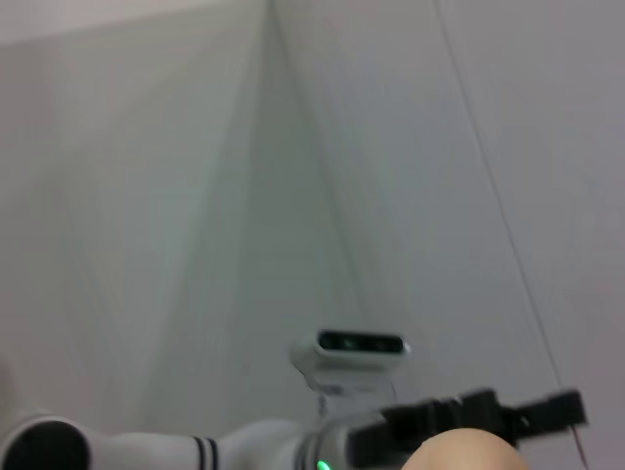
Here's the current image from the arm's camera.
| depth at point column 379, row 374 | 444 mm |
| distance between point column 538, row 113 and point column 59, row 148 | 612 mm |
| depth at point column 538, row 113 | 537 mm |
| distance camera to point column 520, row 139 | 559 mm |
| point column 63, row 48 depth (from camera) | 868 mm |
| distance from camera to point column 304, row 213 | 930 mm |
